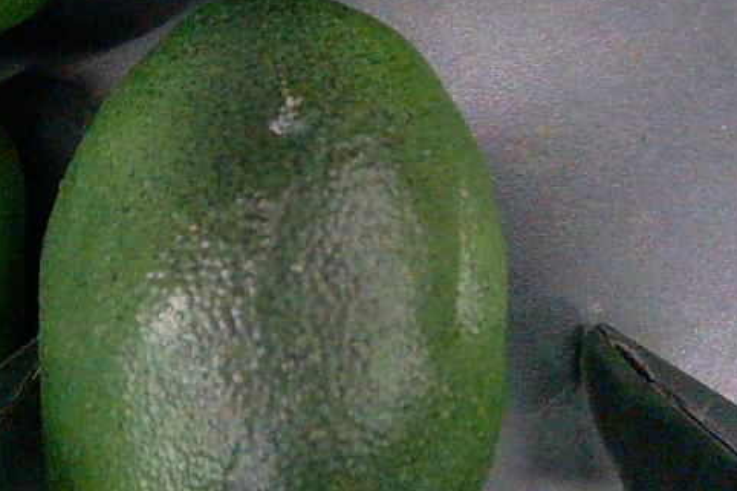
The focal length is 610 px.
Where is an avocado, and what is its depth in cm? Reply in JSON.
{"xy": [272, 268], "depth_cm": 6.0}
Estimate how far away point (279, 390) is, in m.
0.06
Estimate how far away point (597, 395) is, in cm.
9.7
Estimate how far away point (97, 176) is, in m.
0.07
